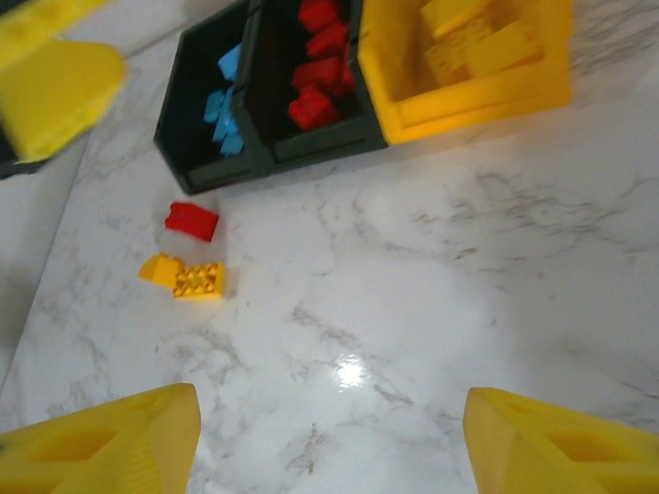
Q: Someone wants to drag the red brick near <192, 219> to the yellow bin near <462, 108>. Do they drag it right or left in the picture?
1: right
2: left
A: 1
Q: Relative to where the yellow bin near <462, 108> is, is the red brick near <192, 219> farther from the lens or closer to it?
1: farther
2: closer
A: 1
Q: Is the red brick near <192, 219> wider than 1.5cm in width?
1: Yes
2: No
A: 1
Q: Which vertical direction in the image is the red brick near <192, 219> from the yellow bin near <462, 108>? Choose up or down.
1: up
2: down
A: 2
